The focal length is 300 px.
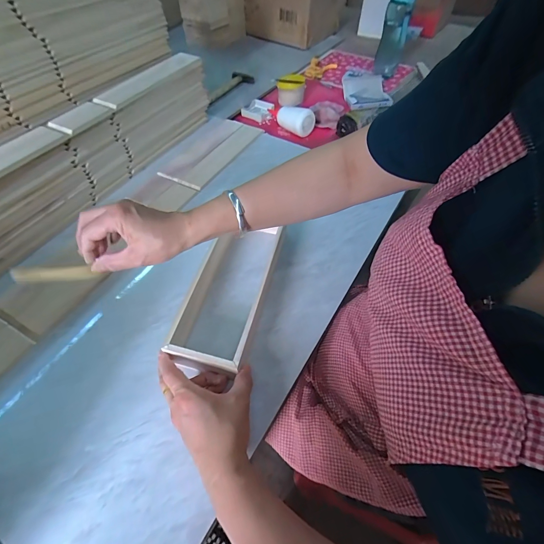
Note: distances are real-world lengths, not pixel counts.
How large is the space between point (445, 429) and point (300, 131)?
0.737 meters

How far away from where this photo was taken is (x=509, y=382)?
0.156 metres

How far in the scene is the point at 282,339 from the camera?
1.419 feet

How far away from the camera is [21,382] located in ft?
1.269

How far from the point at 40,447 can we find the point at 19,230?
344 millimetres

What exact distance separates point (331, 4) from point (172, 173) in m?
1.012

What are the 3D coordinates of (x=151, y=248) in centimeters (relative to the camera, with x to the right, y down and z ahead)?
(-13.6, -2.7, 33.5)

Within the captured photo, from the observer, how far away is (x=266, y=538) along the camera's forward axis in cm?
24.4

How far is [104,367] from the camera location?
405 mm

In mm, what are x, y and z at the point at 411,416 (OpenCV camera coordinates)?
(97, 100, 207)

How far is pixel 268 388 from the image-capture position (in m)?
0.391

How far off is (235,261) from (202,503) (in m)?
0.327

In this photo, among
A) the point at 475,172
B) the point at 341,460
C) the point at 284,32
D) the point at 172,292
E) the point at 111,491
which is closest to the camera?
the point at 475,172

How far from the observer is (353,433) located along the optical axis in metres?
0.381

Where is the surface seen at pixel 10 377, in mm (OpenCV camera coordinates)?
(-345, 139, 393)

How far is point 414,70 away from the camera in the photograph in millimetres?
1011

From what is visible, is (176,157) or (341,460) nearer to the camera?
(341,460)

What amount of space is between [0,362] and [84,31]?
1.834 ft

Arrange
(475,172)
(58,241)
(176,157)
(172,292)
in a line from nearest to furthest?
1. (475,172)
2. (172,292)
3. (58,241)
4. (176,157)

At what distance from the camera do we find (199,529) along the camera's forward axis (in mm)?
309

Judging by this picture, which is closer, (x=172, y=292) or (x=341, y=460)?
(x=341, y=460)

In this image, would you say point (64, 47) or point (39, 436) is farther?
point (64, 47)

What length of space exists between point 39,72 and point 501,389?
2.370 feet
